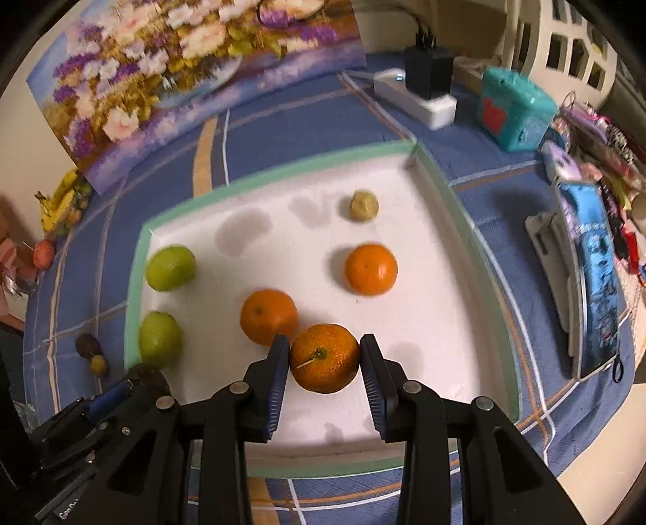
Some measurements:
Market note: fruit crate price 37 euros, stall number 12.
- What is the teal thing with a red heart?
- It looks like a small lidded plastic container.
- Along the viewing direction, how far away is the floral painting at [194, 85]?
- 266 millimetres.
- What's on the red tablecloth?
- The tablecloth is blue, with a tray of fruit on it.
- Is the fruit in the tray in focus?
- Yes, fairly sharp.
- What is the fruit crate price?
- 37 euros
